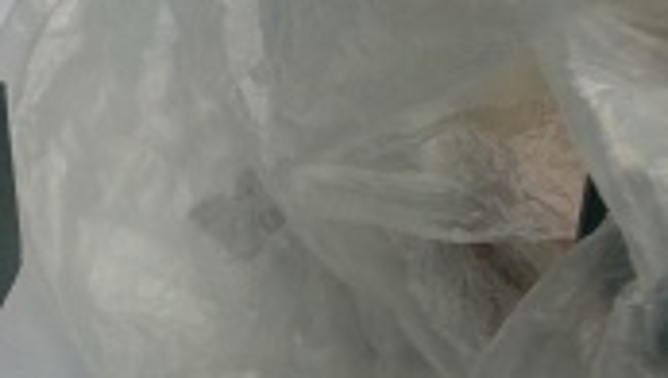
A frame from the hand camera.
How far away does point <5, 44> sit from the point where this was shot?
206 mm
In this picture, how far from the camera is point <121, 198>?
197 mm
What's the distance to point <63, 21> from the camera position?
206 mm
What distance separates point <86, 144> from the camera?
200 mm
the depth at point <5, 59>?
205 mm
